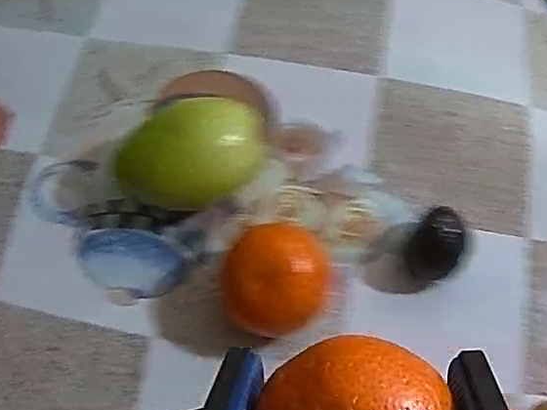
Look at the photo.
If you average the pixel positions of the green apple and the dark cherry seen at x=434, y=243, is the result to the left or right of the green apple?
right

If the image were flipped top to bottom before planning, on which side, right or left, would the green apple appear?
left

Working up from the photo's lower edge, would the dark cherry seen at x=434, y=243 be met later than the green apple?
no

To blur out the dark cherry seen at x=434, y=243 for privacy, which half of the image can stay sharp, left or right?
left

